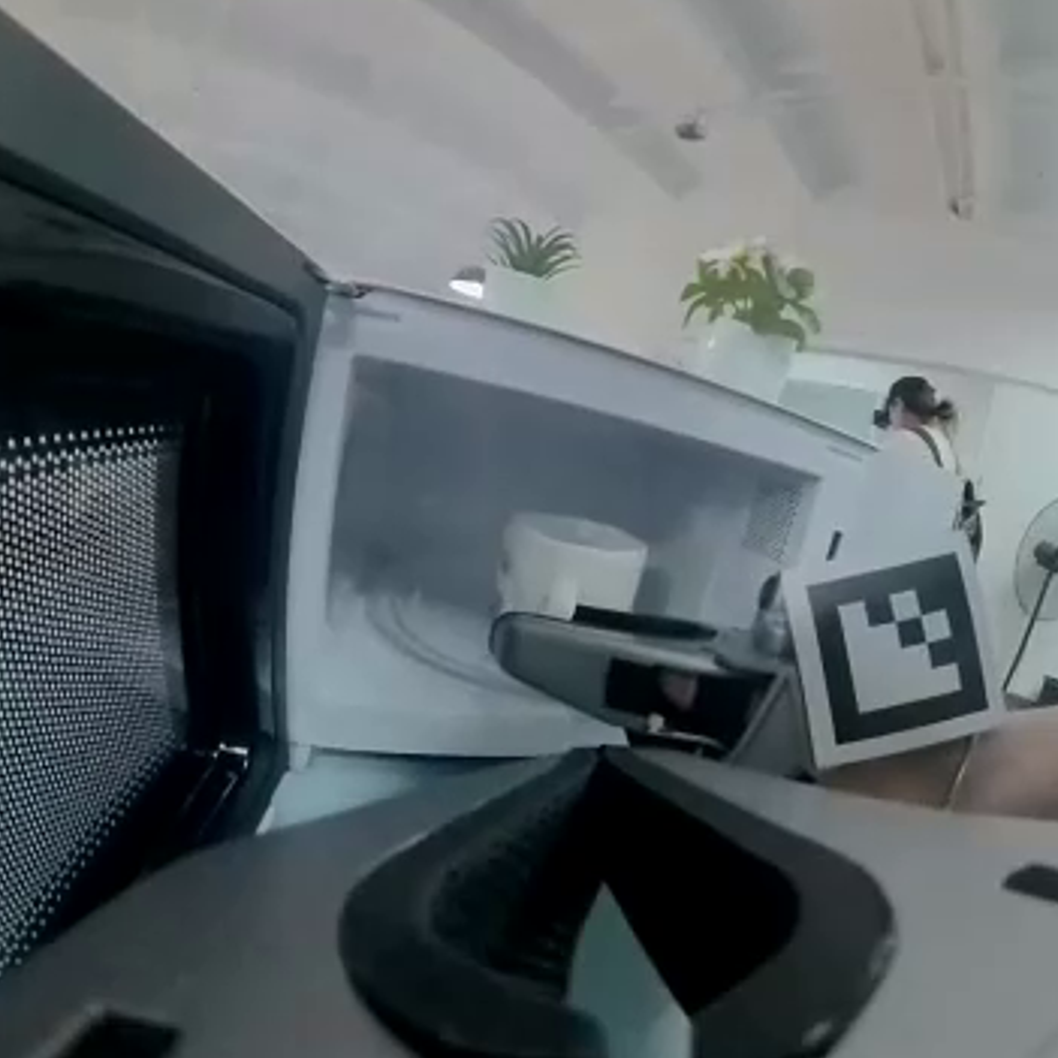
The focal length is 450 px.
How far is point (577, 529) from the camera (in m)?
0.355
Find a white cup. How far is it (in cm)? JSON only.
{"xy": [562, 565], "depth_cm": 27.1}
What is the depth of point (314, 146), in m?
3.033
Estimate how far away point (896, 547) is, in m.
0.131
